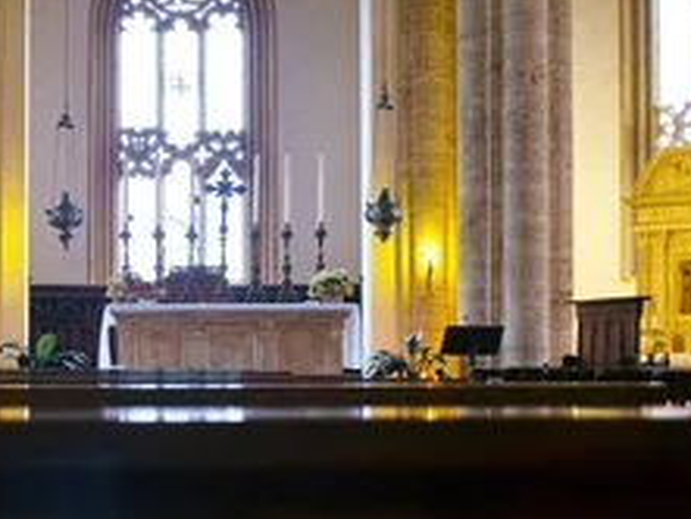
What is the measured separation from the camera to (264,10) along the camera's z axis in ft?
97.1

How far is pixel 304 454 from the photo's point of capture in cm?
126

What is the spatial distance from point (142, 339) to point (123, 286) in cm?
296

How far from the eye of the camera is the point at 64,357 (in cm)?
1976

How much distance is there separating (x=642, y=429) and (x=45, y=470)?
0.54 m

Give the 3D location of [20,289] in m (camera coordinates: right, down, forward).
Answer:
(-5.20, 0.46, 22.71)

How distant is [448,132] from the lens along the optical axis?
22967 mm

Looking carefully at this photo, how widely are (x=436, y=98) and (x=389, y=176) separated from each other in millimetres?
1518

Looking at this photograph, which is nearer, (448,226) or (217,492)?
(217,492)

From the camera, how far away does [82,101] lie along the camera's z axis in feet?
93.5

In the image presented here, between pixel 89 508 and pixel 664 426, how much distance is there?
559mm

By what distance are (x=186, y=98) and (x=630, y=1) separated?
9054mm

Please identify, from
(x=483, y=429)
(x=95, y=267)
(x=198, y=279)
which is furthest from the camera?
(x=95, y=267)

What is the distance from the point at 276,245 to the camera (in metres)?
28.3

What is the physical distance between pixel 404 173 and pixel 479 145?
5.17 metres

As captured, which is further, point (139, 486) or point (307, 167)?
point (307, 167)

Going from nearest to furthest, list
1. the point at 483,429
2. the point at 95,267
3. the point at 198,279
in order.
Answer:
the point at 483,429 → the point at 198,279 → the point at 95,267

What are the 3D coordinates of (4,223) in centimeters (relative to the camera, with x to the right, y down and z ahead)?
(-533, -59, 2221)

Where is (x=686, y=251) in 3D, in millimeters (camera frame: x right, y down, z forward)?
(5420, -90, 24442)

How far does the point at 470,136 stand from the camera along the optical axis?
719 inches

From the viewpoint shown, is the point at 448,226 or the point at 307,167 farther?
the point at 307,167

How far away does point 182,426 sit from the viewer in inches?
50.5

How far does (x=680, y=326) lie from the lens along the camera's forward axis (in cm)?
2434
